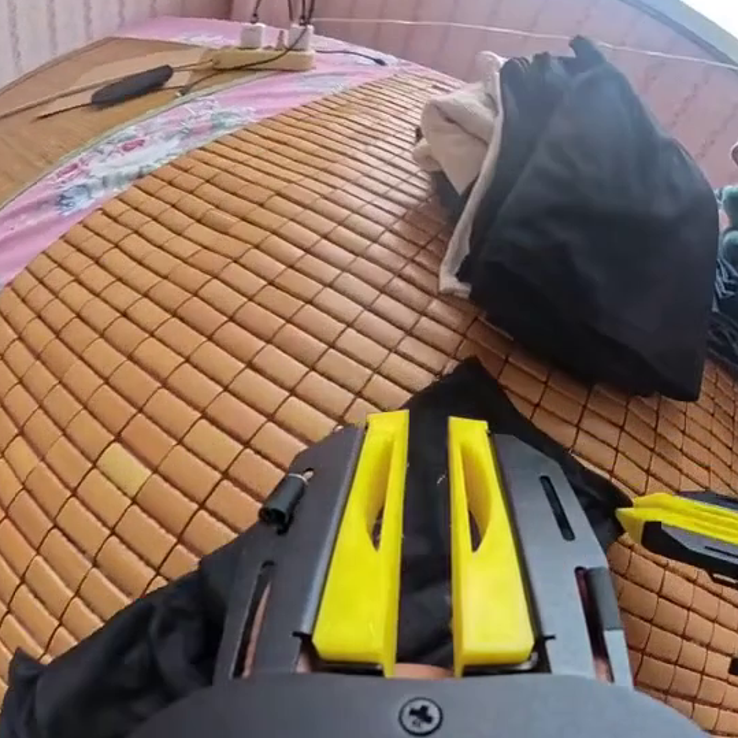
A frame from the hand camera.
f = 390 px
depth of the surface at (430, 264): 42cm
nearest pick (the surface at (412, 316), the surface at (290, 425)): The surface at (290, 425)
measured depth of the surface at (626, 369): 31cm
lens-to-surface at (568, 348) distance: 33cm
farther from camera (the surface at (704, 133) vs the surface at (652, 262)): The surface at (704, 133)
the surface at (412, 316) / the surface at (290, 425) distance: 16cm
